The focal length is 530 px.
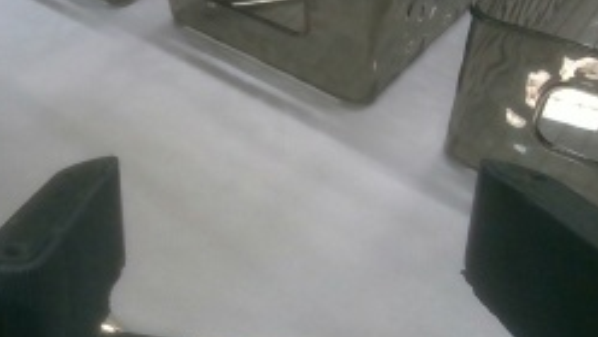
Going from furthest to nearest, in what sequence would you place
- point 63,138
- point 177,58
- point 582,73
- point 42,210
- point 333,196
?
1. point 177,58
2. point 63,138
3. point 333,196
4. point 582,73
5. point 42,210

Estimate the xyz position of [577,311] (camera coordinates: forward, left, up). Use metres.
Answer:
(0.077, -0.038, -0.020)

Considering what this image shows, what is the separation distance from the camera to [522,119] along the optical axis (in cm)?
20.7

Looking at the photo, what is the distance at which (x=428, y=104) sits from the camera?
0.27 meters

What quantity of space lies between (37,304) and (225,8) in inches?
9.83

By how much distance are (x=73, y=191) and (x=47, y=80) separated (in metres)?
0.25

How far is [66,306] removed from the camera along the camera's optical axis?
70 millimetres

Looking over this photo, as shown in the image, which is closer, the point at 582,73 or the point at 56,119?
the point at 582,73

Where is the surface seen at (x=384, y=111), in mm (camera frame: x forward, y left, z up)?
(271, -43, 29)

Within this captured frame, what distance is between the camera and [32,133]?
0.27 m

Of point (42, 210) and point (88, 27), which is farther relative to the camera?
point (88, 27)

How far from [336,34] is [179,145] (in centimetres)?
9.3

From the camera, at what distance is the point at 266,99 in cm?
28.0

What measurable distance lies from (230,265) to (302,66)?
0.12 meters

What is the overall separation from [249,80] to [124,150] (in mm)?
80

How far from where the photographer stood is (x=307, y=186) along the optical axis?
0.24 m

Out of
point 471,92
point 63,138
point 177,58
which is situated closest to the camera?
point 471,92

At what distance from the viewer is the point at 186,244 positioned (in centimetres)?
22.1

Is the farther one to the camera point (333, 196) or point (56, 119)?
point (56, 119)

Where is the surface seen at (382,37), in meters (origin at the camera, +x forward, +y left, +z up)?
(0.246, -0.038, 0.061)

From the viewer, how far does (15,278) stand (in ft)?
0.20

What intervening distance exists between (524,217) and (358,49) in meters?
0.17

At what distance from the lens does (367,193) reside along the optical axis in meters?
0.24
